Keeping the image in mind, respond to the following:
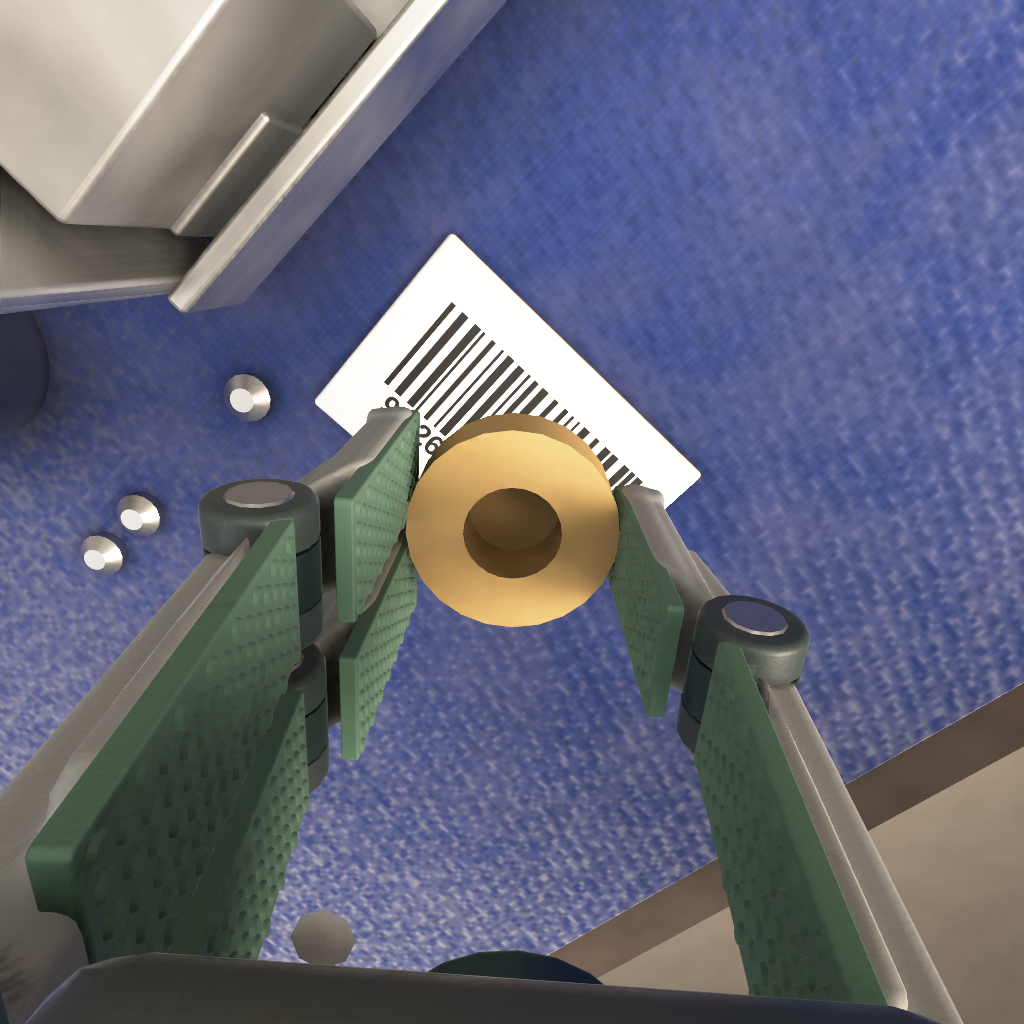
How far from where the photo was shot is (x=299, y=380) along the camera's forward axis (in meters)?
0.29

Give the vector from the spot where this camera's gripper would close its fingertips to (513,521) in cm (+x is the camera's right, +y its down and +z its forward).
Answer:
(0.1, -0.8, 2.2)

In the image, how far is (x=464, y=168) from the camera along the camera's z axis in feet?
0.83

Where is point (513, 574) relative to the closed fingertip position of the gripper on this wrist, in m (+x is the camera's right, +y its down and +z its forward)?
(0.001, 0.006, 0.011)

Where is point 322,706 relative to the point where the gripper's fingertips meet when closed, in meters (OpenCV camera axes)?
(-0.037, 0.027, -0.041)

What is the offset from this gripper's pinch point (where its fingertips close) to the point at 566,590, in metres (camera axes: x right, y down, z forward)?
(0.015, 0.010, 0.010)

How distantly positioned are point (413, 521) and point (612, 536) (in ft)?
0.17

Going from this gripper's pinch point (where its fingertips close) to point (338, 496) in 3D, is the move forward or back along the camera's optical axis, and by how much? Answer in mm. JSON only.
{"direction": "back", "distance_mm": 52}

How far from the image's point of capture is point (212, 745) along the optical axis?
3.20 inches

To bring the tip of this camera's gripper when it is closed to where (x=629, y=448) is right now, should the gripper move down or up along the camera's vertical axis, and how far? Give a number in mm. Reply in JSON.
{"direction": "up", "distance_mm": 37}

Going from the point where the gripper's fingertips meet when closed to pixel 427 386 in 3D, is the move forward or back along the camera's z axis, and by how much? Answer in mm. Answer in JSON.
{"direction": "forward", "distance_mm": 105}

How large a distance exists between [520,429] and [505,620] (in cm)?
5.4

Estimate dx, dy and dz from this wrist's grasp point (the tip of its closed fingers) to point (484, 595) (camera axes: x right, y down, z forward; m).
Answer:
(-0.007, 0.012, 0.011)

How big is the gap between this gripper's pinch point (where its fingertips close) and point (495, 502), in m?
0.03

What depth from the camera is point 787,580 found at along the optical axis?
0.998ft

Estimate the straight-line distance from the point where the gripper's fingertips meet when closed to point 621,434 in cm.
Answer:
12.3

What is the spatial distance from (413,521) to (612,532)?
0.05m

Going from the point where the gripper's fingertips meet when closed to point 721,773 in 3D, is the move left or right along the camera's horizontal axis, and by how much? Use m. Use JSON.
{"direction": "right", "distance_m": 0.034}

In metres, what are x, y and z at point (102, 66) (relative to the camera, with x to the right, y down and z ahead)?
(-0.096, -0.105, 0.162)

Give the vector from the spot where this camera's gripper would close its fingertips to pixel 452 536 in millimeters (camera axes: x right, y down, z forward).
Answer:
(-15, -4, 5)
